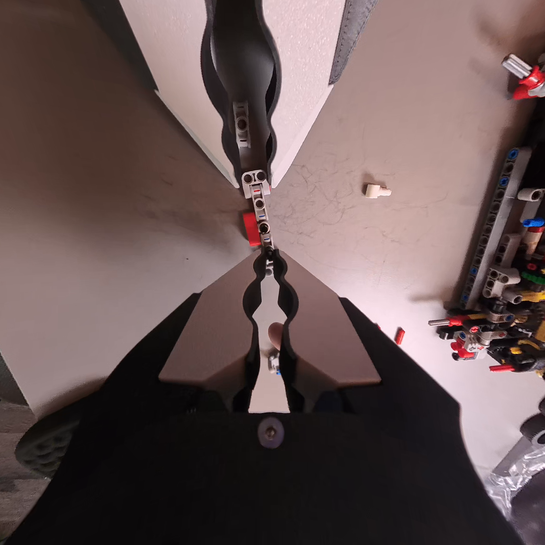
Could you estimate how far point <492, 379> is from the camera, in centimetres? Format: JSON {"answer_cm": 24.4}
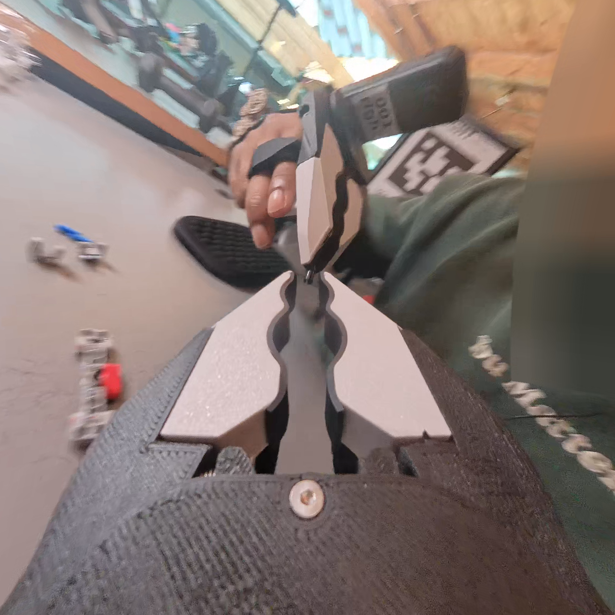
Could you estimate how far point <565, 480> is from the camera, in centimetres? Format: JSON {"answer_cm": 18.4}
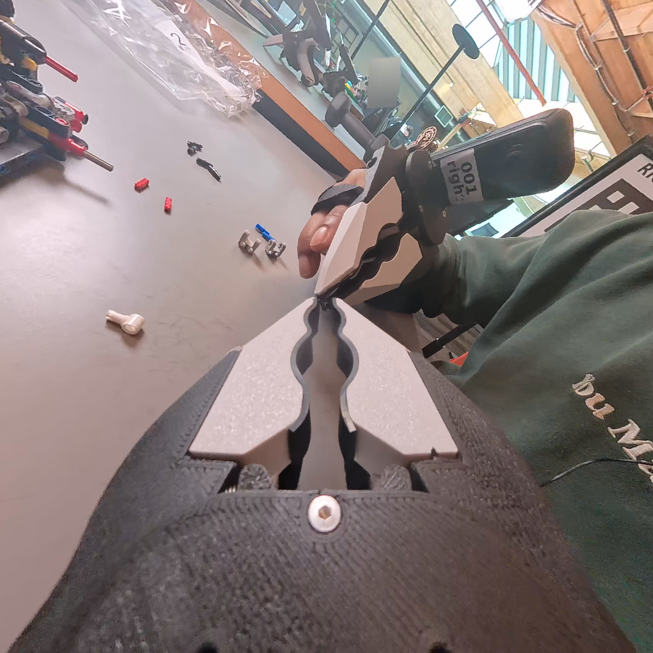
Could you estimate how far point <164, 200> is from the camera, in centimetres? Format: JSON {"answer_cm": 22.2}
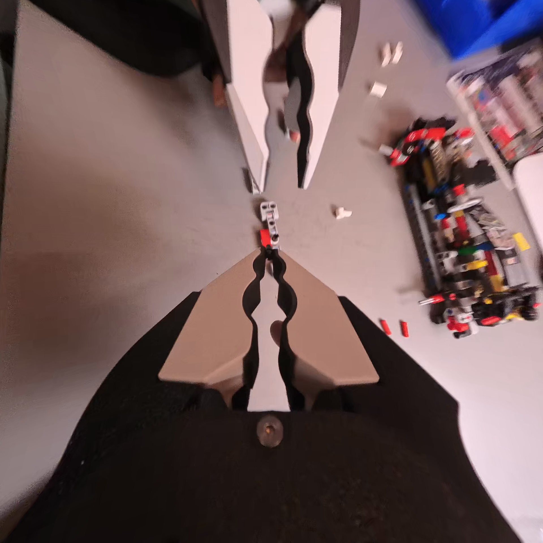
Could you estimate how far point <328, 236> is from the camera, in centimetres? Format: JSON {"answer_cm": 23.1}
